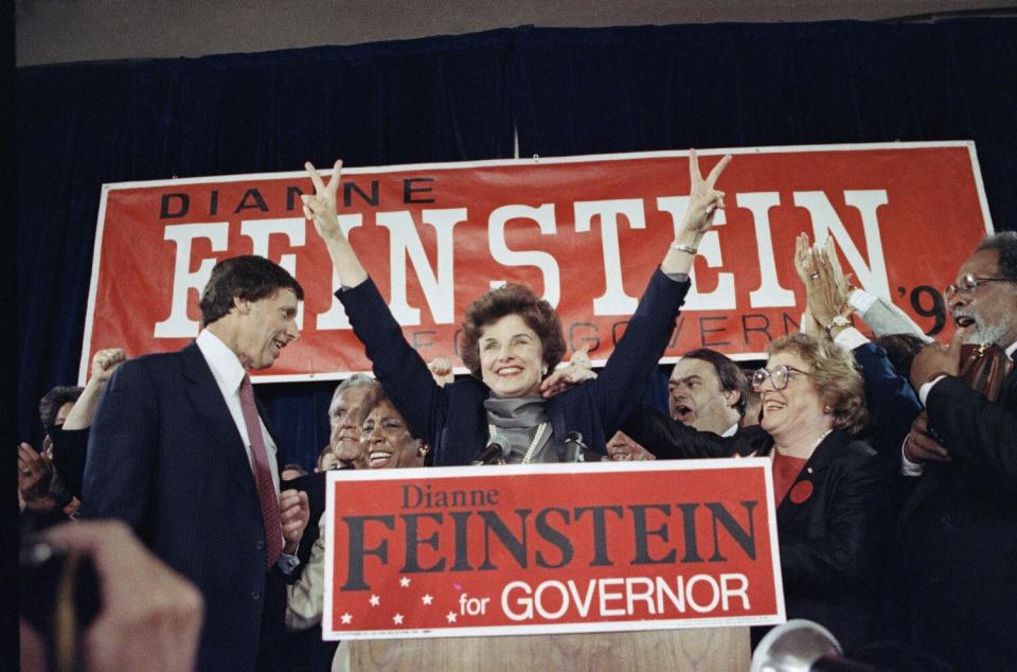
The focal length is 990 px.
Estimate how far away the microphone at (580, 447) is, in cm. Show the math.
Opposite edges: (564, 455), (604, 455)
Real size across the line of sight: about 7.6 cm
Apparent size = 604 - 564 = 40 px
Distance from the camera = focal length * real size / apparent size = 990 * 7.6 / 40 = 188.1 cm
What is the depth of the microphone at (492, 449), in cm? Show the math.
Opposite edges: (472, 463), (507, 463)
Real size across the line of sight: about 7.0 cm
Apparent size = 507 - 472 = 35 px
Distance from the camera = focal length * real size / apparent size = 990 * 7.0 / 35 = 198.0 cm
